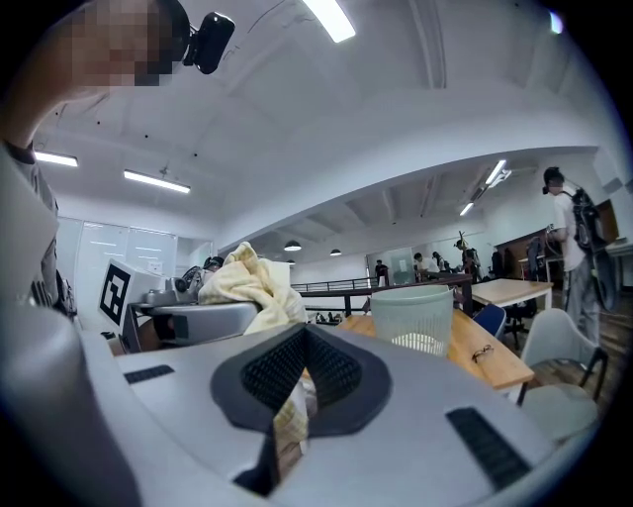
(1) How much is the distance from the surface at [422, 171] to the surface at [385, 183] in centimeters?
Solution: 40 cm
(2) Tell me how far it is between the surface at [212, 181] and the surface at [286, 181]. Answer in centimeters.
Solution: 205 cm
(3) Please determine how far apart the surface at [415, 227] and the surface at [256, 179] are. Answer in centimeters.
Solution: 613 cm
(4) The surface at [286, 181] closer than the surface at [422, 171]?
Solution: no
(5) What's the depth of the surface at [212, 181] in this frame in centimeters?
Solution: 287 cm
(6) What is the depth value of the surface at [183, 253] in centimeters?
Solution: 317 cm
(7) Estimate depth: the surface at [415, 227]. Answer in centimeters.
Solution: 551 cm
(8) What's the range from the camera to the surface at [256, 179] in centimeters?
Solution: 275 cm
